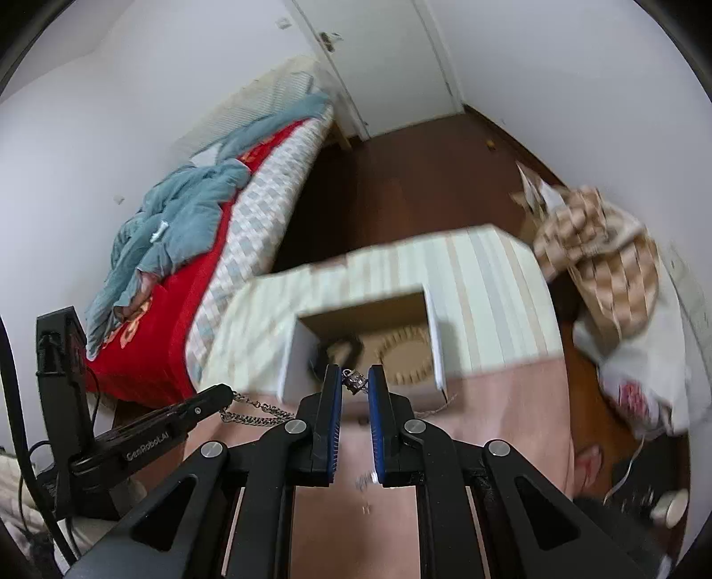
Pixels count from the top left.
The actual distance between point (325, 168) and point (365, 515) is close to 2134 millimeters.
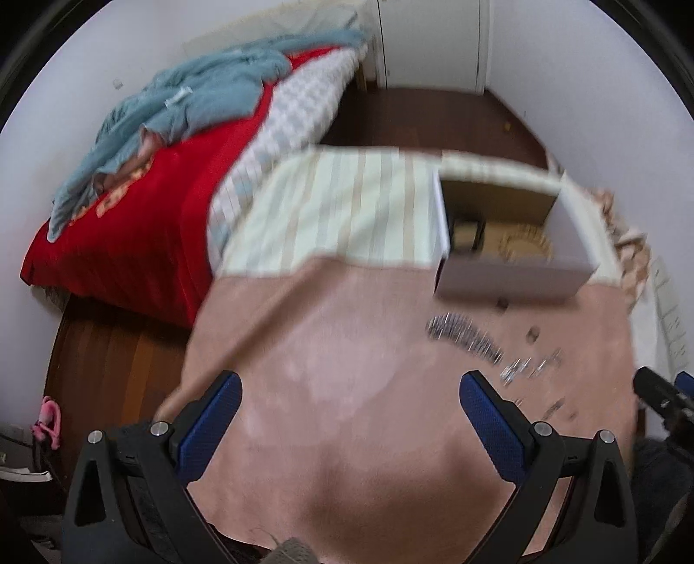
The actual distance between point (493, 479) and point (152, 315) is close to 748 millimeters.
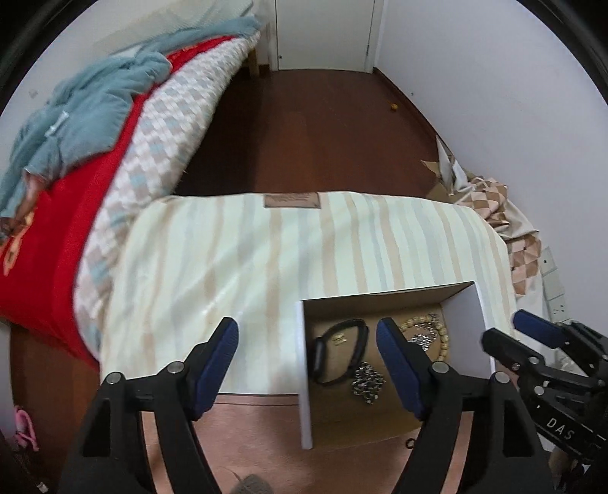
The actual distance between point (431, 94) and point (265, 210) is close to 1380 millimeters.
